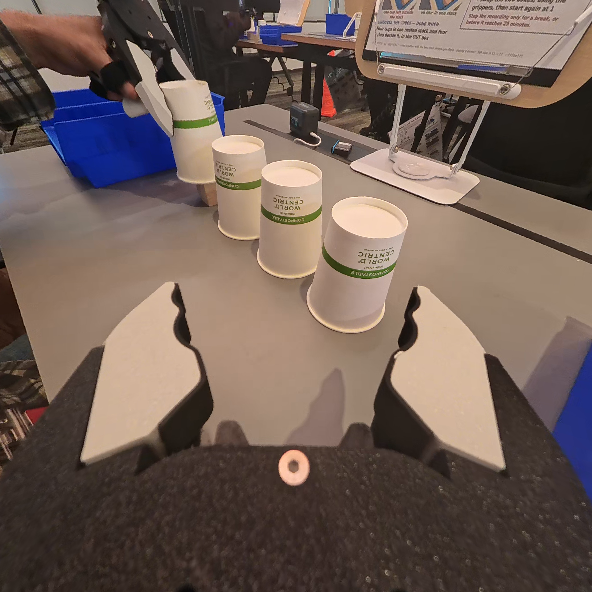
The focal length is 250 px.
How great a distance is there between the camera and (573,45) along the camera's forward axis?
0.954 feet

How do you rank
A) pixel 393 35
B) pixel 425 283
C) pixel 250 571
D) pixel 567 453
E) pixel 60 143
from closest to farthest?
1. pixel 250 571
2. pixel 567 453
3. pixel 425 283
4. pixel 60 143
5. pixel 393 35

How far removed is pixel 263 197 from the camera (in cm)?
25.9

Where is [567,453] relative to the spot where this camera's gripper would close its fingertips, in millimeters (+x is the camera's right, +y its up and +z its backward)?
(180, -113, -21)

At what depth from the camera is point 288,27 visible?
6.645 feet

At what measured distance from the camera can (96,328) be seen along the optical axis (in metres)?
0.255

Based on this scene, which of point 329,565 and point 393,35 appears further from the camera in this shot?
point 393,35

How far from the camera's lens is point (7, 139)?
2503 mm

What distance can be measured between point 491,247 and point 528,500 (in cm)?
40.8

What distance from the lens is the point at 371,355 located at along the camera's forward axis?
0.799 ft

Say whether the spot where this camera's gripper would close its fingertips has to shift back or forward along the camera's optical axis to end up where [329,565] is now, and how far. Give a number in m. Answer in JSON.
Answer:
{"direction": "back", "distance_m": 0.106}

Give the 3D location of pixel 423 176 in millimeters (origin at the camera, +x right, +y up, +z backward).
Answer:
(252, 237, -492)

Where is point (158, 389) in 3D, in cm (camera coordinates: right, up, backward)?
(-3.7, -2.5, -6.8)

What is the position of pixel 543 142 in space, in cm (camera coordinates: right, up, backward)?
(79.8, 49.4, -80.0)

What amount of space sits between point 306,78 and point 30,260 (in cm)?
277.9

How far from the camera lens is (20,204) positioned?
399mm

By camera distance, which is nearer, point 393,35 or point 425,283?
point 425,283

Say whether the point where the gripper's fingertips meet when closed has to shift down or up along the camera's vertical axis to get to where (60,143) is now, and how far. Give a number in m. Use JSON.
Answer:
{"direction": "up", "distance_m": 0.216}

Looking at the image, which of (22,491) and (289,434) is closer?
(22,491)

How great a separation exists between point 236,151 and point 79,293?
9.64 inches

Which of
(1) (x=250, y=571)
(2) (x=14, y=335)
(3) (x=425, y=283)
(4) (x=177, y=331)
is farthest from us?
(2) (x=14, y=335)

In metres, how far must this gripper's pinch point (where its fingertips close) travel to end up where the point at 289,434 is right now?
0.130

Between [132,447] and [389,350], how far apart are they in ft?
0.764

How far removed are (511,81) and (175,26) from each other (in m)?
2.607

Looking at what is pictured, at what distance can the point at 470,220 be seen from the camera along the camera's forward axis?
0.407 metres

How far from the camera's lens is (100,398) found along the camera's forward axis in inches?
2.57

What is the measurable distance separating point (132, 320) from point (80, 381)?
0.027m
